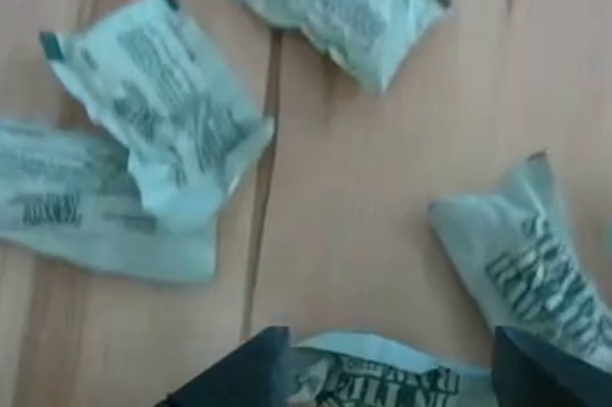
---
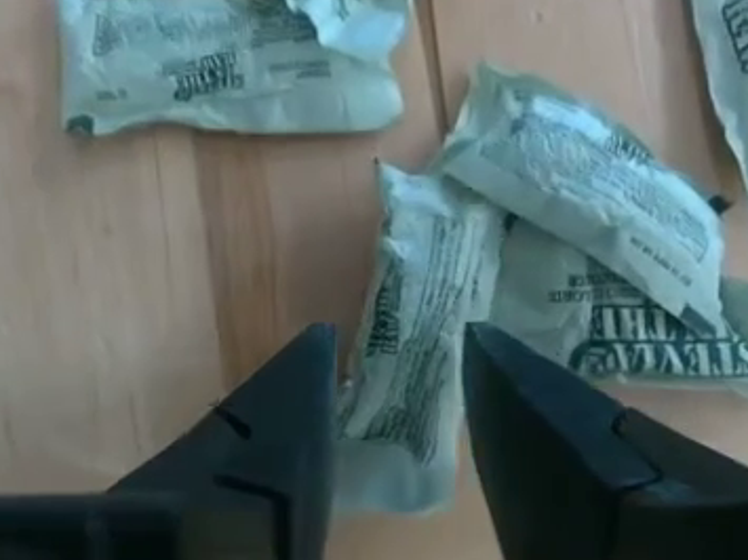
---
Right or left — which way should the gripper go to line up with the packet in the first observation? left
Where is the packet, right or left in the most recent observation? left
